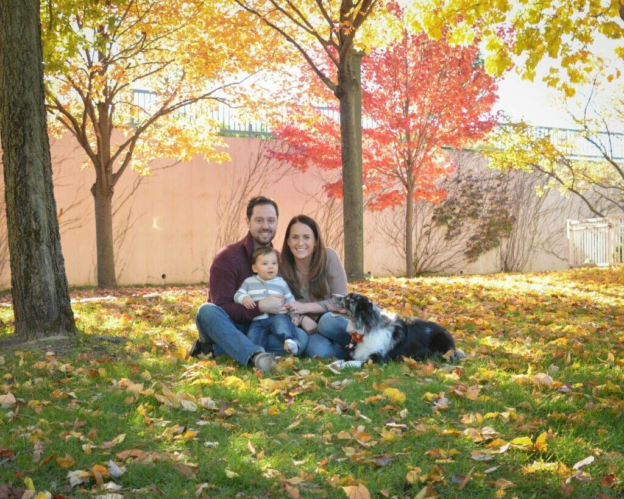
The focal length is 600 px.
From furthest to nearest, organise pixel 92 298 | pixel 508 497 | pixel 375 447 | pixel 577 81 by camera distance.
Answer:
pixel 92 298 → pixel 577 81 → pixel 375 447 → pixel 508 497

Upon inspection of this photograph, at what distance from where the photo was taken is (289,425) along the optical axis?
2957 millimetres

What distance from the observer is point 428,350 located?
4.32 metres

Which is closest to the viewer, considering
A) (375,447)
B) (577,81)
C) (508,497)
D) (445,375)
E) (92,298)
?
(508,497)

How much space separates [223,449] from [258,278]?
1.97 metres

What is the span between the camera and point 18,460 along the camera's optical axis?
8.21ft

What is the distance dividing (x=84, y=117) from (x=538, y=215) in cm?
1245

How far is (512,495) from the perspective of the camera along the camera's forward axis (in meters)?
2.24

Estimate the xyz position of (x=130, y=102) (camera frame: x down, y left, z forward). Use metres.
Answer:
(-2.92, 3.61, 11.90)

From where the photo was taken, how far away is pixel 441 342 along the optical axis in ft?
14.3

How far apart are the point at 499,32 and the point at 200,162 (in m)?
6.98

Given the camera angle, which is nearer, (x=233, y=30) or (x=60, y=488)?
(x=60, y=488)

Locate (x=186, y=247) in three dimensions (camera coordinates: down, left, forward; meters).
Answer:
(-0.06, 2.86, 13.66)

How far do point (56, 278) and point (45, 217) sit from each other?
51 cm

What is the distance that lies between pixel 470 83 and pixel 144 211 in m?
7.41

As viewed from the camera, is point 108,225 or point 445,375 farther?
point 108,225

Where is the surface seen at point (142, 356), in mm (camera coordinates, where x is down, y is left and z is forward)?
(805, 1274, 4496)

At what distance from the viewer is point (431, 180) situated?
12961mm

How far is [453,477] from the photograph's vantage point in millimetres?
2355

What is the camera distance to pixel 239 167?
13.9m

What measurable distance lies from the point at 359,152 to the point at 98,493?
8.06 metres

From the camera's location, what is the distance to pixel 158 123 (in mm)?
11867

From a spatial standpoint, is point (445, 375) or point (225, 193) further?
point (225, 193)
